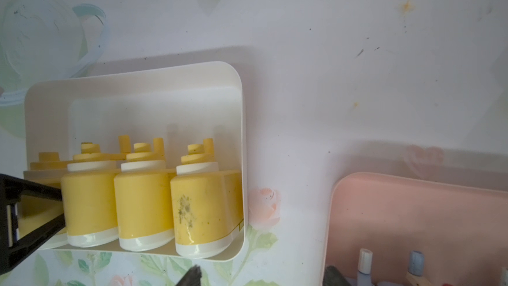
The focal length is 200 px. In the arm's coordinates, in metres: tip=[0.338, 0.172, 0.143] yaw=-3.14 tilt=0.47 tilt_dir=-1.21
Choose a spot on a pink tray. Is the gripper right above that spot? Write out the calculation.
Pink tray: at (475, 231)
Spot straight below the gripper: (284, 206)
Gap right in the image ~ 0.189 m
Gap up in the image ~ -0.013 m
Image right, in the arm's axes = (cos(yaw), sin(yaw)) = (cos(-3.14), sin(-3.14)) = (-1.000, -0.002)
Image up, in the arm's axes = (-sin(yaw), cos(yaw)) = (0.002, -1.000)
Move = gap right * image right + gap up * image up = 0.189 * (-1.000, -0.002) + (-0.013) * (0.002, -1.000) = (-0.189, 0.013) m
Target = tip + move = (0.338, 0.172) + (-0.189, 0.013) = (0.149, 0.185) m
Length of the move = sqrt((-0.189)**2 + 0.013**2) = 0.189 m
Lined up (within 0.02 m)? 0.189 >= 0.02, so no
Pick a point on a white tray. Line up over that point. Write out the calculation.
White tray: at (183, 103)
Spot straight below the gripper: (284, 206)
Gap right in the image ~ -0.126 m
Gap up in the image ~ 0.114 m
Image right, in the arm's axes = (cos(yaw), sin(yaw)) = (cos(-3.14), sin(-3.14)) = (-1.000, -0.002)
Image up, in the arm's axes = (-sin(yaw), cos(yaw)) = (0.002, -1.000)
Move = gap right * image right + gap up * image up = -0.126 * (-1.000, -0.002) + 0.114 * (0.002, -1.000) = (0.126, -0.114) m
Target = tip + move = (0.338, 0.172) + (0.126, -0.114) = (0.464, 0.058) m
Length of the move = sqrt(0.126**2 + (-0.114)**2) = 0.170 m
Lined up before moving (within 0.02 m)? 0.170 >= 0.02, so no
